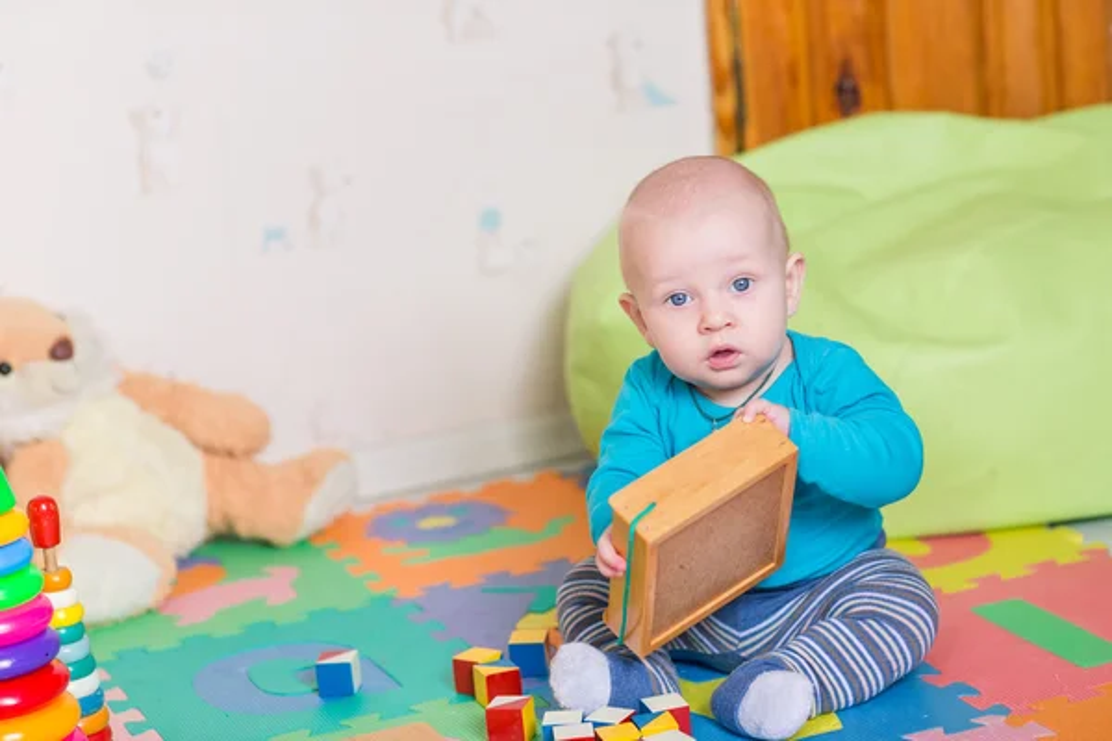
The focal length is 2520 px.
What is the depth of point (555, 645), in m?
1.861
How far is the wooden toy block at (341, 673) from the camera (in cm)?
182.4
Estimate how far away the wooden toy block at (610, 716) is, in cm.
167.7
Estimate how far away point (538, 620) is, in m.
1.943
